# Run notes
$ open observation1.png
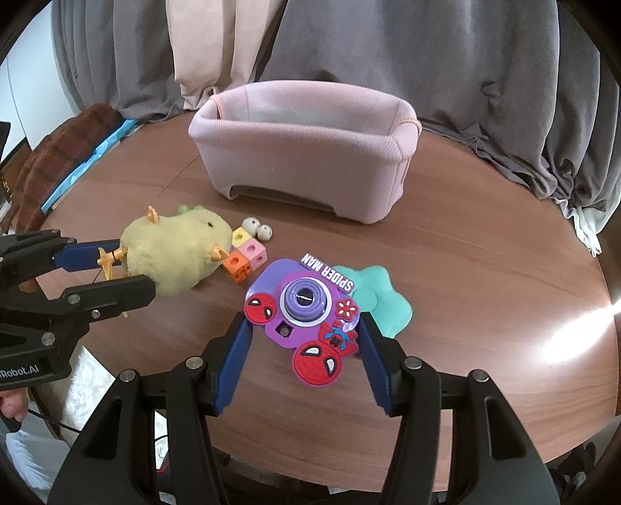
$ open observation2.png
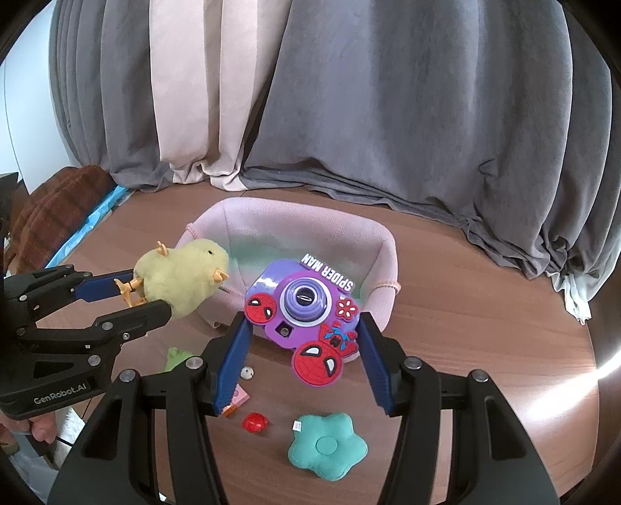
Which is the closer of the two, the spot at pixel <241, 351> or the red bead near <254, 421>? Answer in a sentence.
Comparing the spot at pixel <241, 351> with the red bead near <254, 421>, the nearer to the camera is the spot at pixel <241, 351>.
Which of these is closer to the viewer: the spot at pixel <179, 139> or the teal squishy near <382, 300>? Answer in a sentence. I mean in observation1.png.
The spot at pixel <179, 139> and the teal squishy near <382, 300> differ in depth, and the closer of them is the teal squishy near <382, 300>.
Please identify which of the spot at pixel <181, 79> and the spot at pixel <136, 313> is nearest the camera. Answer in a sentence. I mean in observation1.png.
Between the spot at pixel <181, 79> and the spot at pixel <136, 313>, the one closer to the camera is the spot at pixel <136, 313>.
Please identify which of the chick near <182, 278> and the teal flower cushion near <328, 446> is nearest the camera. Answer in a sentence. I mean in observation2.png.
In the comparison between the chick near <182, 278> and the teal flower cushion near <328, 446>, the closer to the camera is the chick.
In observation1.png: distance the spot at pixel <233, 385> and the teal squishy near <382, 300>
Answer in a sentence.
Measured in 3D, the distance from the spot at pixel <233, 385> to the teal squishy near <382, 300> is 0.133 m.
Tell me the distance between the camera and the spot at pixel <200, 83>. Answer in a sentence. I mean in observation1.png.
The camera's distance to the spot at pixel <200, 83> comes out to 0.428 m.
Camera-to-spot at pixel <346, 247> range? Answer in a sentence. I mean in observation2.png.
Seen from the camera, the spot at pixel <346, 247> lies at a depth of 0.274 m.
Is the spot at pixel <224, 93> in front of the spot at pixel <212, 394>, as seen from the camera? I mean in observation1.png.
no
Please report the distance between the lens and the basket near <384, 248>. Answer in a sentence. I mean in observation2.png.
Relative to the camera, the basket near <384, 248> sits at a depth of 0.235 m.
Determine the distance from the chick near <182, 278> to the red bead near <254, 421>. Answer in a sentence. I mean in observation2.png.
The distance of the chick near <182, 278> from the red bead near <254, 421> is about 0.156 m.
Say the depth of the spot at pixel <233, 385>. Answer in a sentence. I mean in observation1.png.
The spot at pixel <233, 385> lies at roughly 0.079 m from the camera.
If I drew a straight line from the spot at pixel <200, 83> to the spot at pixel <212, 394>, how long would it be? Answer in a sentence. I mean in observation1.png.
The spot at pixel <200, 83> and the spot at pixel <212, 394> are 0.623 m apart.
